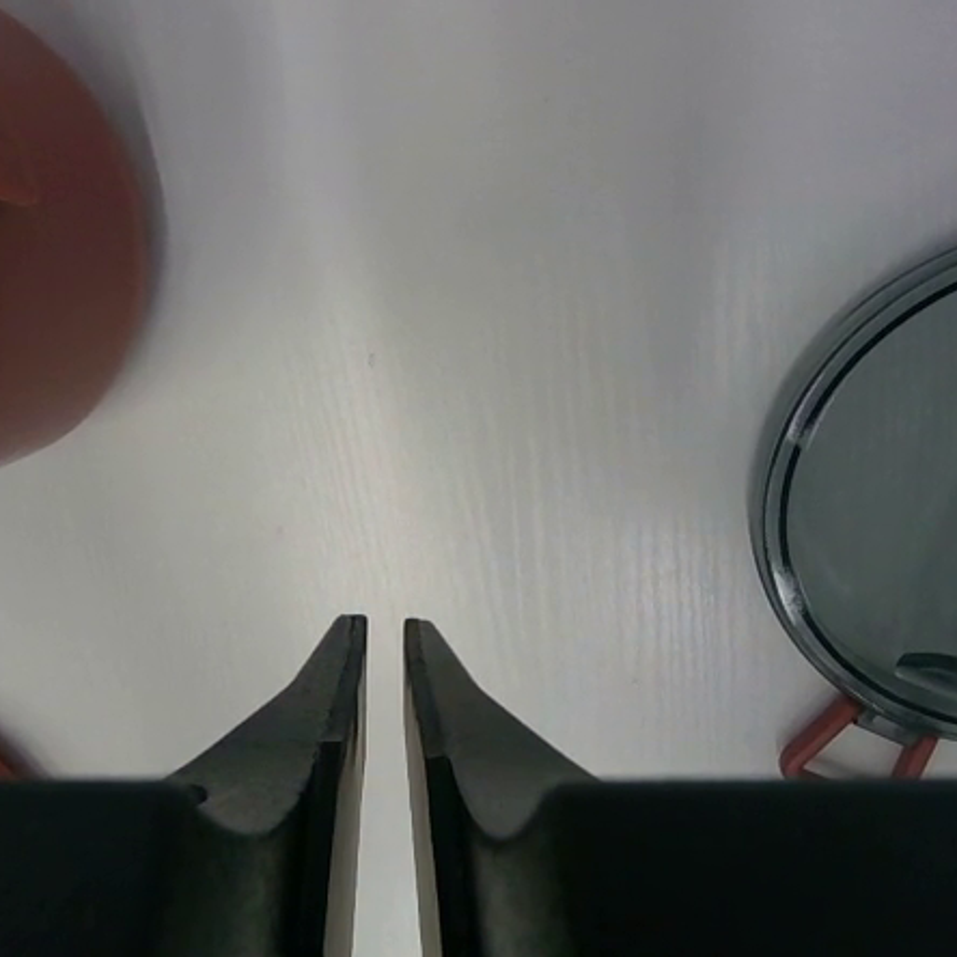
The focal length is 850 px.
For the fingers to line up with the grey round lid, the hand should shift 14 cm right.
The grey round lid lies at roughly 23 cm from the camera.
